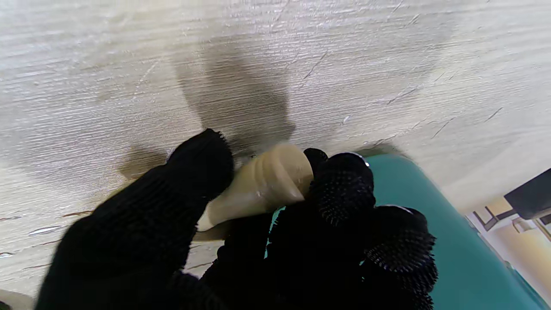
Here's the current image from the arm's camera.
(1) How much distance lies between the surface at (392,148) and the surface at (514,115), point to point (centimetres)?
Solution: 11.9
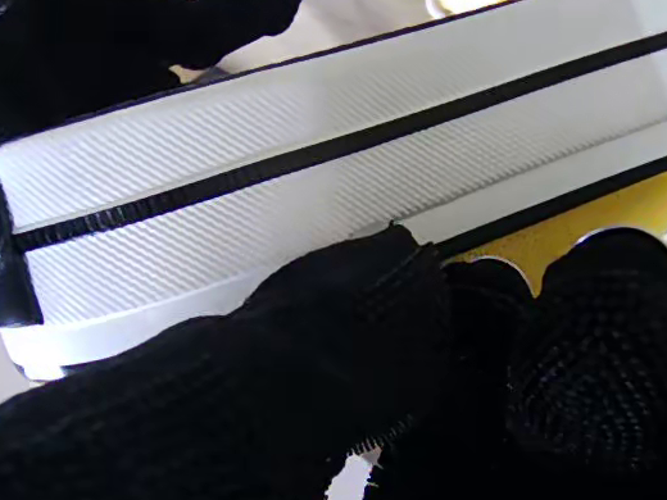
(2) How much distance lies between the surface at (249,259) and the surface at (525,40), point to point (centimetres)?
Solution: 6.5
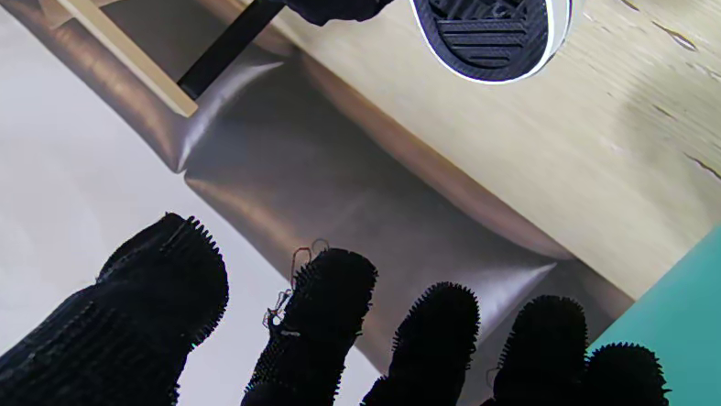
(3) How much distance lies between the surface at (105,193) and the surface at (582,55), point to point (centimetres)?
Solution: 54.8
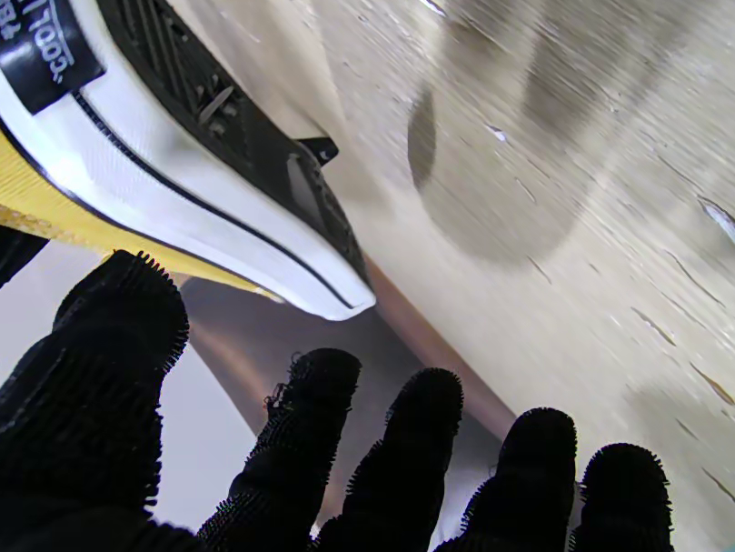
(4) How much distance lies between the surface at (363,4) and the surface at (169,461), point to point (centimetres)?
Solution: 45.8
